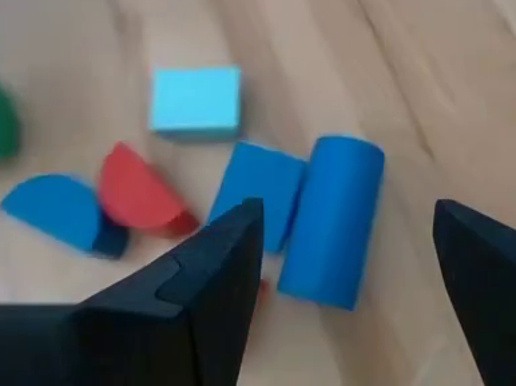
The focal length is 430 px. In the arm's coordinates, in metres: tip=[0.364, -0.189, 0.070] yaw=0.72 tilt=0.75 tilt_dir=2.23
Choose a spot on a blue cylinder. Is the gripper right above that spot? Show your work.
Blue cylinder: at (330, 230)
Where the gripper would land: (332, 253)
Gap right in the image ≈ -0.001 m
Gap up in the image ≈ 0.008 m
Image right, in the arm's axes = (cos(yaw), sin(yaw)) = (cos(0.72), sin(0.72)) = (0.752, 0.659)
Image up, in the arm's axes = (-sin(yaw), cos(yaw)) = (-0.659, 0.752)
Move = gap right · image right + gap up · image up = -0.001 · (0.752, 0.659) + 0.008 · (-0.659, 0.752) = (-0.006, 0.005) m
New position = tip + move = (0.364, -0.189) + (-0.006, 0.005) = (0.358, -0.184) m
Distance to move = √((-0.006)² + 0.005²) = 0.008 m
Lined up (within 0.02 m)? 0.008 < 0.02, so yes
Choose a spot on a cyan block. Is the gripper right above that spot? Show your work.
Cyan block: at (194, 104)
Where the gripper would land: (332, 253)
Gap right in the image ≈ -0.054 m
Gap up in the image ≈ 0.062 m
Image right, in the arm's axes = (cos(yaw), sin(yaw)) = (cos(0.72), sin(0.72)) = (0.752, 0.659)
Image up, in the arm's axes = (-sin(yaw), cos(yaw)) = (-0.659, 0.752)
Move = gap right · image right + gap up · image up = -0.054 · (0.752, 0.659) + 0.062 · (-0.659, 0.752) = (-0.081, 0.011) m
New position = tip + move = (0.364, -0.189) + (-0.081, 0.011) = (0.283, -0.178) m
Distance to move = √((-0.081)² + 0.011²) = 0.082 m
Lined up (within 0.02 m)? 0.082 ≥ 0.02, so no
